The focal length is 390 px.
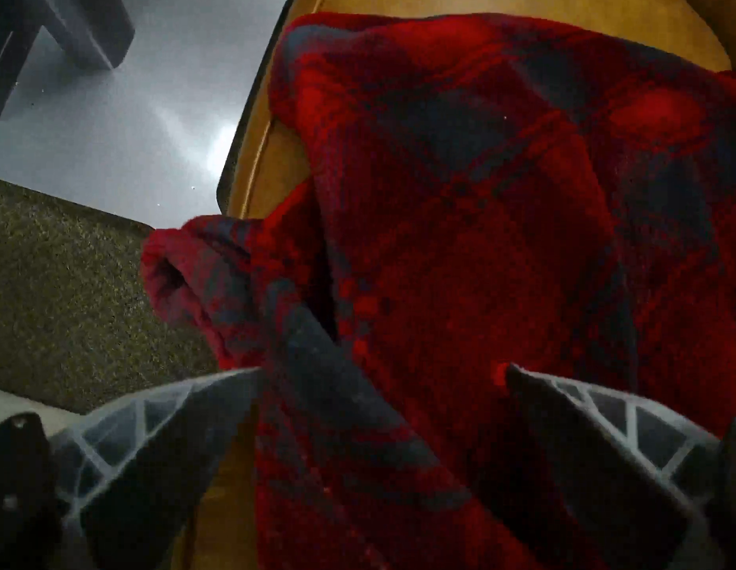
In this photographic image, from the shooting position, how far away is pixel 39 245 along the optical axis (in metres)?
0.624

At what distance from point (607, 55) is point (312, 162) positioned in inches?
8.44

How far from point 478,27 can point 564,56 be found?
0.191 feet

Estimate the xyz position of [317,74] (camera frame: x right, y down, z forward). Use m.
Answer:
(-0.022, -0.088, 0.154)

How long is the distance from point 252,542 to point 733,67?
0.778 metres

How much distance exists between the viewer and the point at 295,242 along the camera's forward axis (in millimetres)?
127

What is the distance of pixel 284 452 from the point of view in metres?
0.110

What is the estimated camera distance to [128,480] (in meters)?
0.064

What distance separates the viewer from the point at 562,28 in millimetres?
214

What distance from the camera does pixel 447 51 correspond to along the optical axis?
0.574ft

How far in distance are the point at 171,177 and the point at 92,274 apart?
9.53 inches

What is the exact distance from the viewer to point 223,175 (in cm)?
63.8

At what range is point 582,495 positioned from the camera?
0.073 meters

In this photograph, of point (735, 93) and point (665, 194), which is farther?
point (735, 93)

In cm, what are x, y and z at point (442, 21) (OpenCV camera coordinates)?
(4.0, -14.2, 19.0)

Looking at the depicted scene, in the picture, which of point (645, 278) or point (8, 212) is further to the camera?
point (8, 212)

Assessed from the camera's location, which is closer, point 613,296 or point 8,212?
point 613,296
